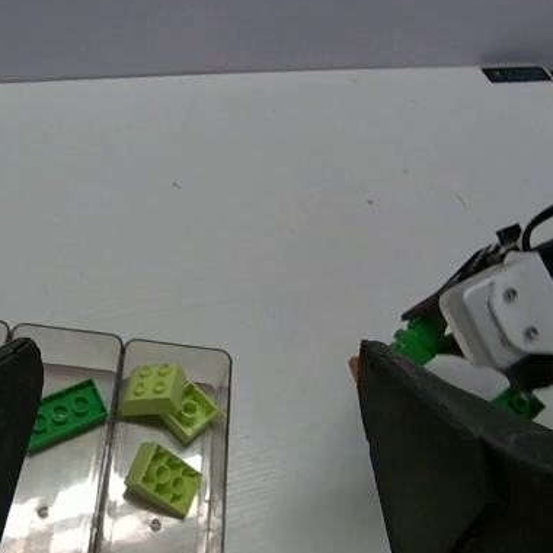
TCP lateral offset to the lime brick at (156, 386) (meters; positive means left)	+0.040
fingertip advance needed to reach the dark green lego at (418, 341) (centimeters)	15.2
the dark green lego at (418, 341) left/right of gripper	right
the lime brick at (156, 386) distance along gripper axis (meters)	0.125
